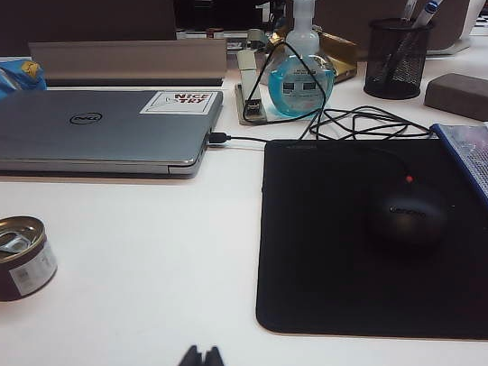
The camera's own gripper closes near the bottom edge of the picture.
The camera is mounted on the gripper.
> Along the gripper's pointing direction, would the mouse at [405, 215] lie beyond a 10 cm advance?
Yes
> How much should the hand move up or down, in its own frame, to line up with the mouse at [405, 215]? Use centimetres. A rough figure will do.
Go 9 cm down.
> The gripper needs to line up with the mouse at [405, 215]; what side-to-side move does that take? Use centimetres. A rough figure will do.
Roughly 13 cm right for the mouse at [405, 215].
